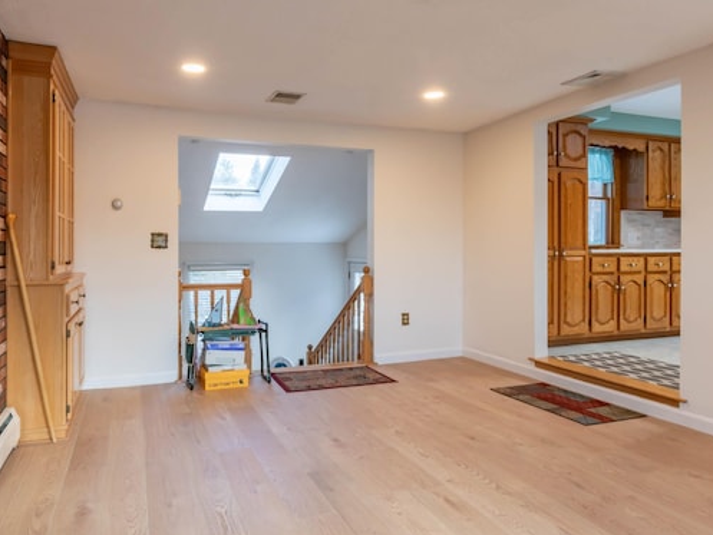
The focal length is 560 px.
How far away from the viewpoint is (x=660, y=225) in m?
6.63

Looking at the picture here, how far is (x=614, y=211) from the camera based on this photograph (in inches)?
246

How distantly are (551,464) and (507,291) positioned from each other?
2.35 m

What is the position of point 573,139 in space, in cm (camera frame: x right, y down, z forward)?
(200, -118, 525)

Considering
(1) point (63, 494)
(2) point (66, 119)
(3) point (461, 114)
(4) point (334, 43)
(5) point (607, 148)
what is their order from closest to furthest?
(1) point (63, 494) < (4) point (334, 43) < (2) point (66, 119) < (3) point (461, 114) < (5) point (607, 148)

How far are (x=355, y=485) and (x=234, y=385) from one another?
80.2 inches

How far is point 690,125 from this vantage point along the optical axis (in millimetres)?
3402

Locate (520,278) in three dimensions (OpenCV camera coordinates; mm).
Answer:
(1408, 100, 4872)

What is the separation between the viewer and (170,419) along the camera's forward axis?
350 centimetres

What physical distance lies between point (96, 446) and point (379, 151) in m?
3.44

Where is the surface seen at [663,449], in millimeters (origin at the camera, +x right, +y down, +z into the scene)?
(1653, 983, 3058)

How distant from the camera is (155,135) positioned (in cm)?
442

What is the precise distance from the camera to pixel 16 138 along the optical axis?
121 inches

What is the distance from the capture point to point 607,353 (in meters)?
5.18

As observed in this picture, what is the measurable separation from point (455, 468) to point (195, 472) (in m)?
1.27

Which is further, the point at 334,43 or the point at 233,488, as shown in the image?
the point at 334,43

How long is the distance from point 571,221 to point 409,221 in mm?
1501

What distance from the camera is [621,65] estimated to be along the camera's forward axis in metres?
3.60

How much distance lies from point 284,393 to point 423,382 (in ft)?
3.78

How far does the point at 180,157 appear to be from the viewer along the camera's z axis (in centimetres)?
584

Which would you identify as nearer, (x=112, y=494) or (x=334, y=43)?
(x=112, y=494)

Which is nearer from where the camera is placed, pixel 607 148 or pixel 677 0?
pixel 677 0

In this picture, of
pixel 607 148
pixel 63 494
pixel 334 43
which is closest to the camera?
pixel 63 494
